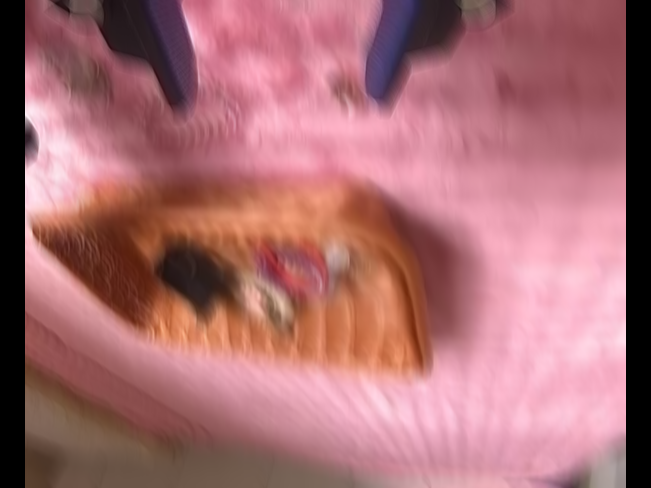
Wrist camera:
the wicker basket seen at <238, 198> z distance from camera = 282 mm
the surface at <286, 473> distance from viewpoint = 2047 mm
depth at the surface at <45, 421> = 1142 mm
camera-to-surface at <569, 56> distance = 176 mm
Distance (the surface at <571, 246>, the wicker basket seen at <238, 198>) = 219 mm
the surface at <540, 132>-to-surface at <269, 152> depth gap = 59 mm
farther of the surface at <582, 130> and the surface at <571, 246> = The surface at <571, 246>
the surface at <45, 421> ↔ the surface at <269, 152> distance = 1310 mm
